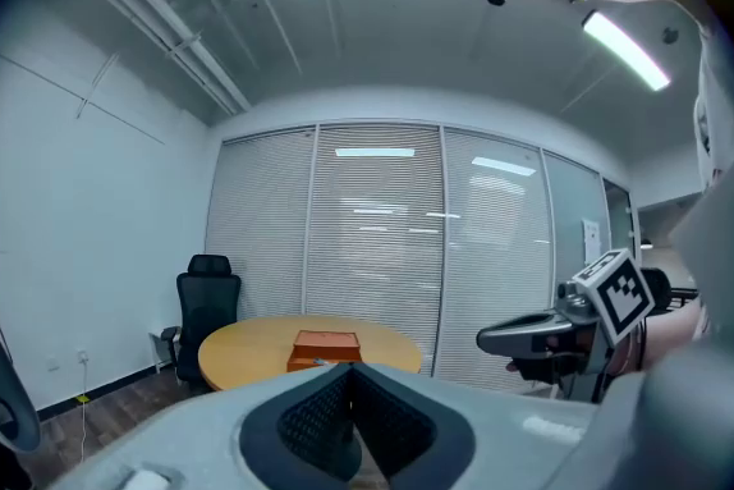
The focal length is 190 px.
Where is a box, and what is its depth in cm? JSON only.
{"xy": [325, 347], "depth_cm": 67.7}
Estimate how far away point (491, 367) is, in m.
1.39
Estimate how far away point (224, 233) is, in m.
1.62
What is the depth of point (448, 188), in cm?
142.5
